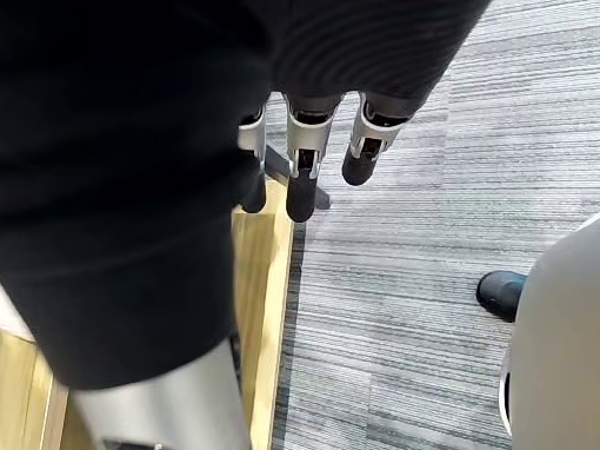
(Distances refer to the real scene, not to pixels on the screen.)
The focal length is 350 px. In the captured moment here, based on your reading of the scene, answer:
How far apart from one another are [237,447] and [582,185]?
0.59m

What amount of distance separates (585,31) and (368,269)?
0.46m

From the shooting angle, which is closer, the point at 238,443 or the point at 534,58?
the point at 238,443

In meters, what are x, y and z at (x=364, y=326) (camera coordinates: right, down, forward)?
(0.102, 0.164, 0.580)

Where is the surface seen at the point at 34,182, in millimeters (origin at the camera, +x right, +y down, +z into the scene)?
(-31, -5, 40)

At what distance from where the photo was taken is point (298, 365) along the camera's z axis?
2.011 feet

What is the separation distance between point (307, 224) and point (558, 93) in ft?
1.37

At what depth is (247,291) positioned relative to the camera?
0.56m

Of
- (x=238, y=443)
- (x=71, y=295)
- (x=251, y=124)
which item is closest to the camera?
(x=71, y=295)

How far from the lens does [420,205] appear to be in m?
0.57

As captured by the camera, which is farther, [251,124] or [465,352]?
[465,352]

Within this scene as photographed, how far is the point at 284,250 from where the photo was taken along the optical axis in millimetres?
559

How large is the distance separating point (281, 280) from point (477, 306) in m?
0.28

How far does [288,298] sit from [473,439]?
33.4 cm

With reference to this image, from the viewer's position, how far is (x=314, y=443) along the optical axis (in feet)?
1.91

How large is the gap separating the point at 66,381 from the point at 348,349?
572 mm

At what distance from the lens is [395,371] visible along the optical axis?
0.55m

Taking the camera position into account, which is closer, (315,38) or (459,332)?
(315,38)

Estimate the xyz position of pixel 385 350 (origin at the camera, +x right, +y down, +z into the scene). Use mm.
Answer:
(132, 195, 561)

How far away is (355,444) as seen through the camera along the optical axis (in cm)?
55.7

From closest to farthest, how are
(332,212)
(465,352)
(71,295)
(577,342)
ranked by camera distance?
(71,295), (577,342), (465,352), (332,212)

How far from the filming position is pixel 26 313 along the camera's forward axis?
0.05 m

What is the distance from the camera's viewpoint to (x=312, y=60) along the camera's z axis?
0.07m
